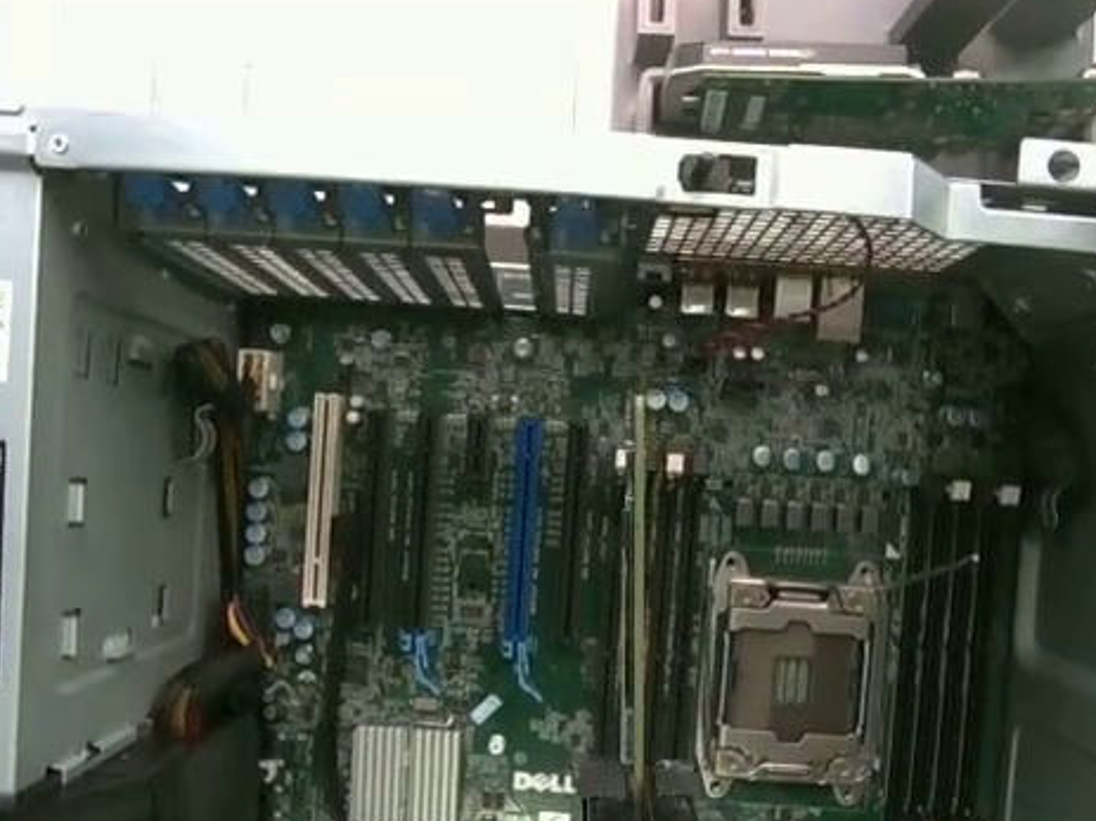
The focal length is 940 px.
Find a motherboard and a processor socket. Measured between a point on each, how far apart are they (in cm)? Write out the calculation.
Motherboard: at (671, 453), depth ≈ 37.2 cm
Processor socket: at (798, 649), depth ≈ 38.6 cm
Difference in the image plane ≈ 9.7 cm
Depth difference = 38.6 - 37.2 = 1.4 cm
Distance = sqrt(difference in the image plane^2 + depth difference^2) = sqrt(9.7^2 + 1.4^2) = 9.8 cm
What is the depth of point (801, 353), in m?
0.387
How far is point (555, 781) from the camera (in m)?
0.390
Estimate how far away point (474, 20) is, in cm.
40.0
